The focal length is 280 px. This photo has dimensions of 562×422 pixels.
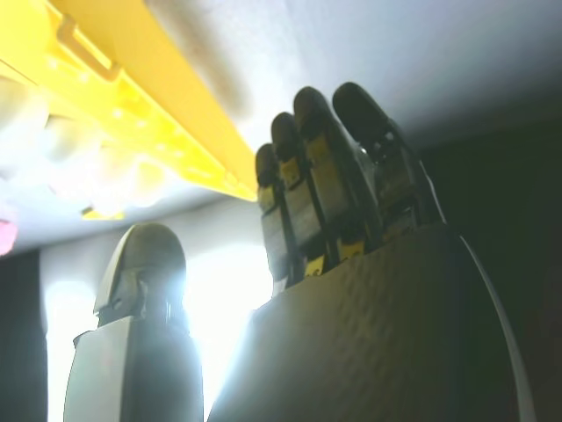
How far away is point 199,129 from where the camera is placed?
0.595 feet

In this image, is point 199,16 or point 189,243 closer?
point 199,16

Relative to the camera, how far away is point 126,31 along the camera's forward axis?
121 mm

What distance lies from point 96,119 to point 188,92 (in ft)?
0.225

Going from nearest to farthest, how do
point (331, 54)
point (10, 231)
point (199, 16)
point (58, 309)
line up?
1. point (199, 16)
2. point (331, 54)
3. point (10, 231)
4. point (58, 309)

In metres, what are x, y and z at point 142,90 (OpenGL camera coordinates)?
(-0.071, 0.059, -0.131)

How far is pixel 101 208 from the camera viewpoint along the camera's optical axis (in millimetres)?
282

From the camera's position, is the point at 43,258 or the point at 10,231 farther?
the point at 43,258

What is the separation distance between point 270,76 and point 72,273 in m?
0.499

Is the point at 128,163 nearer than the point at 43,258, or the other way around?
the point at 128,163

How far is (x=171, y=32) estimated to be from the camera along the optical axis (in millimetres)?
170

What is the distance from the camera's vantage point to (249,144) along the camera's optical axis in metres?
0.321

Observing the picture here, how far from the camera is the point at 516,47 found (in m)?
0.246

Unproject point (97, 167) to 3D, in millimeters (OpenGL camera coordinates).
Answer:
(-162, 42, -229)

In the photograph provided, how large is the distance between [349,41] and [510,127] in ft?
1.065

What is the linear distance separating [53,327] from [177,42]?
53.1 centimetres

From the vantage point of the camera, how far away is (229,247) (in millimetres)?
466

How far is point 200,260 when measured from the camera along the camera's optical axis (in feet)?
1.553

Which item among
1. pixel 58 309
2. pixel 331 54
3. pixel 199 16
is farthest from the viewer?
pixel 58 309

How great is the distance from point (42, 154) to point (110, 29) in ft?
0.433

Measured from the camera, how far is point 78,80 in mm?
143

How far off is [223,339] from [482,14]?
1.638ft

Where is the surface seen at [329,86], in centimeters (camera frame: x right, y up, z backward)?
(2.8, 11.7, -25.1)
